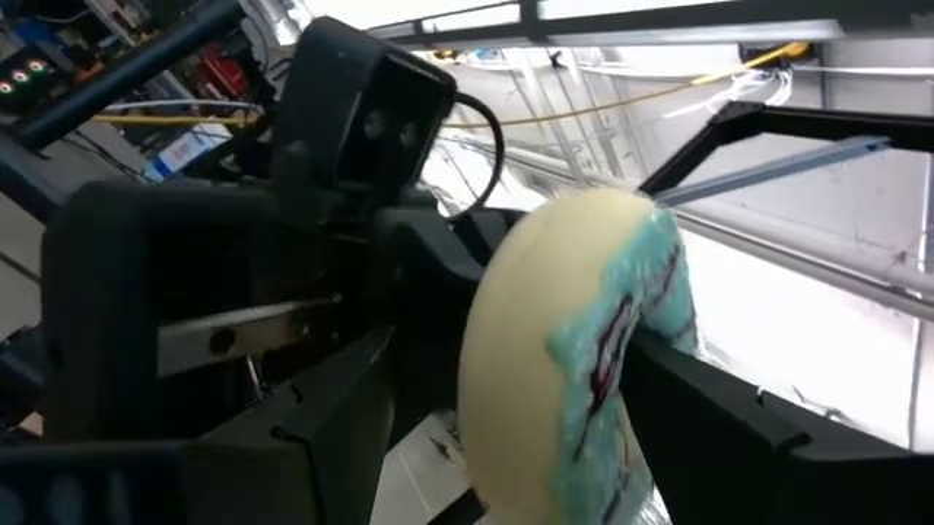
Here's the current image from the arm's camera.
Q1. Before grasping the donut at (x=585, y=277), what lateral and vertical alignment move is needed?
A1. 10 mm right, then 25 mm up

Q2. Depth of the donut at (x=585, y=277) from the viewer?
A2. 84 mm

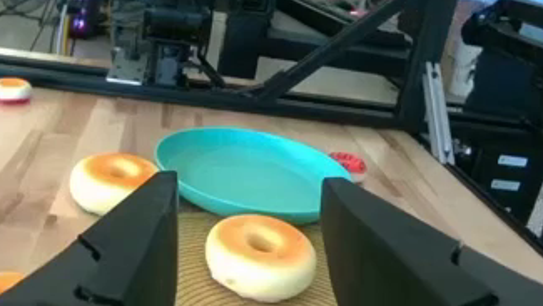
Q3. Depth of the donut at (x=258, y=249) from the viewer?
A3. 362 mm

